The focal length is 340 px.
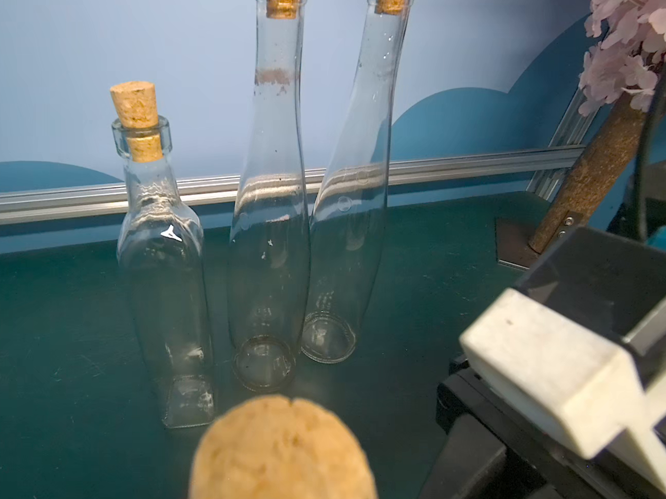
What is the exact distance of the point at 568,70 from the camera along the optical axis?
720 millimetres

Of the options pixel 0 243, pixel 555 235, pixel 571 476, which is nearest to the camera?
pixel 571 476

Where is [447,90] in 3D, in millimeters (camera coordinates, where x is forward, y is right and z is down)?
(628, 183, -249)

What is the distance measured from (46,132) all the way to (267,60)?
0.384 metres

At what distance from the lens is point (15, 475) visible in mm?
237

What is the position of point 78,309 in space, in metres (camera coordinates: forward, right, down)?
(0.368, -0.309, 0.068)

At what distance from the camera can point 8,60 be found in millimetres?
338

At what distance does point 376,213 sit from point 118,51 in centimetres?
36.8

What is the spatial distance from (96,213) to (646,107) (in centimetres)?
68.2

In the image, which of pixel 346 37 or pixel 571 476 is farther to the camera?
pixel 346 37

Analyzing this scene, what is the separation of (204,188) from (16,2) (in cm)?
27.5

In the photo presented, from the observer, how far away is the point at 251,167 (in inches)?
8.97

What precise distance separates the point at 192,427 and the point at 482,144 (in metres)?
0.691

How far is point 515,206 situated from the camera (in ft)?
2.463

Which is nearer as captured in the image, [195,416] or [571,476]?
[571,476]

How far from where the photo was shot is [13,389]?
28.5 centimetres

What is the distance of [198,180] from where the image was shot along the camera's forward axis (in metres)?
0.487

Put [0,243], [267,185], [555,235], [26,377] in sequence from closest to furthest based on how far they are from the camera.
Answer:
[267,185] → [26,377] → [0,243] → [555,235]

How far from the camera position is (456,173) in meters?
0.666

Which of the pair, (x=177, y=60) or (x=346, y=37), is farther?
(x=346, y=37)

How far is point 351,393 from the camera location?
0.363m

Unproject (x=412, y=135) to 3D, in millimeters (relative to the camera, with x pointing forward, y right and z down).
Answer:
(649, 132, -188)

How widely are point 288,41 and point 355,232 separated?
144 millimetres
